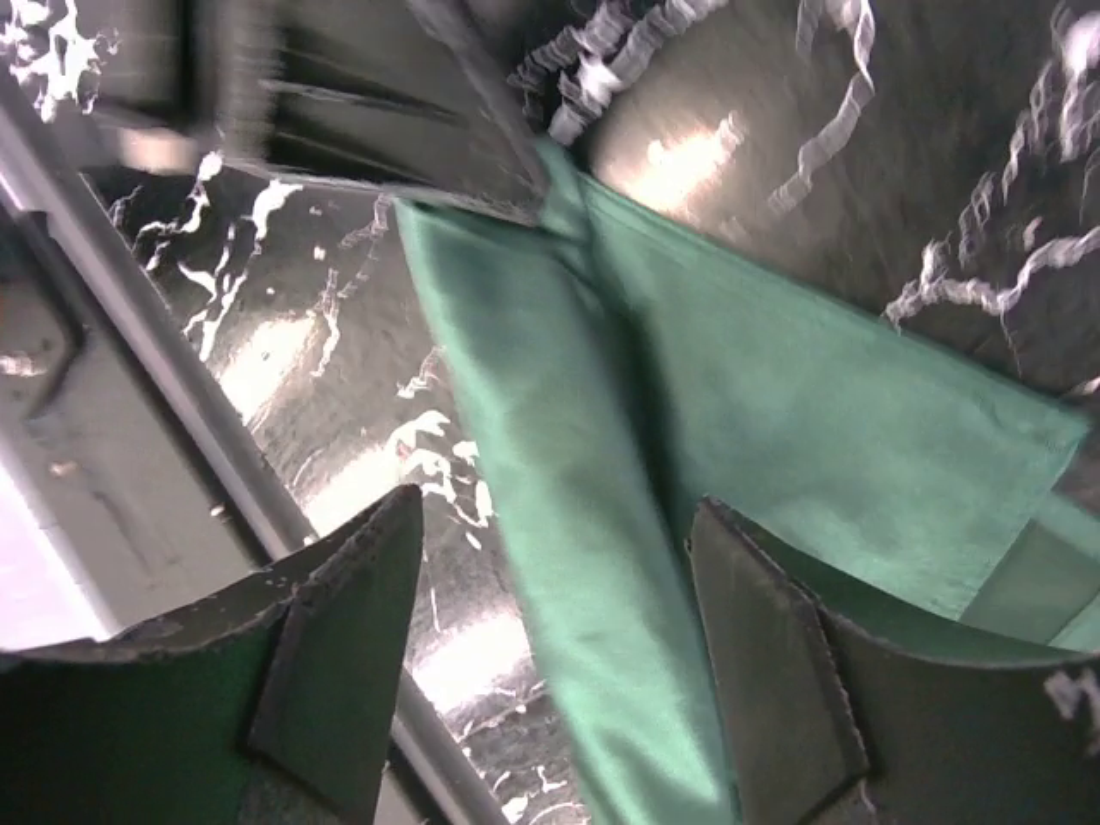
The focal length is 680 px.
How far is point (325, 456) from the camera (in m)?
0.268
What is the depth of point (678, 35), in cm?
18.3
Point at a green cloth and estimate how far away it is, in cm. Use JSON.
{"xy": [643, 373], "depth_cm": 20.4}
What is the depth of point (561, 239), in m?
0.204
